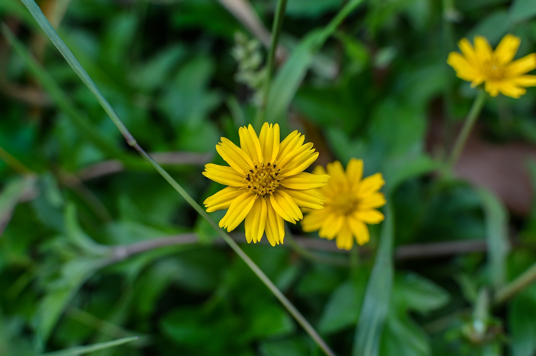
> If you measured from the camera, would the green stem seen at (467, 128) or the brown twig seen at (311, 246) be closer?
green stem
